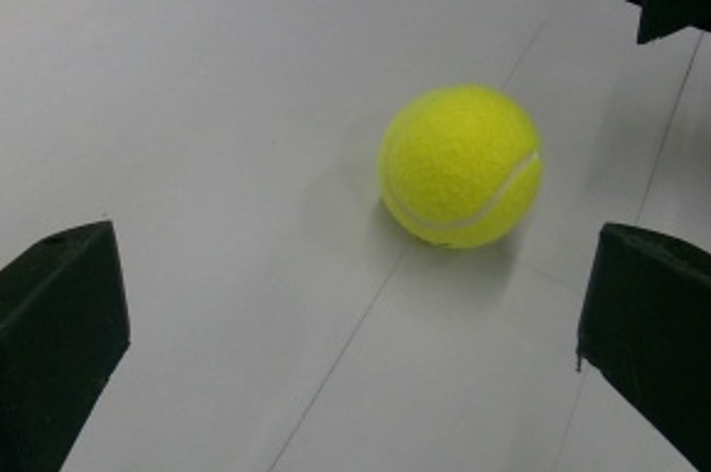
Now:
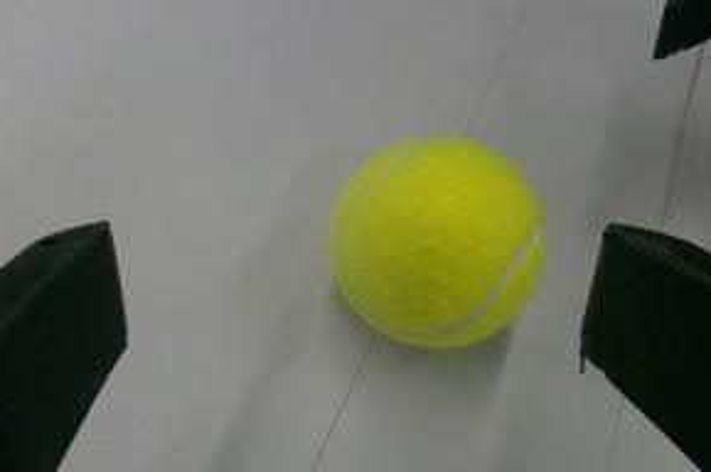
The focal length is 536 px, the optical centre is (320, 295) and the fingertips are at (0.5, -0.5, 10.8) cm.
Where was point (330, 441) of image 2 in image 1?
[355, 339]
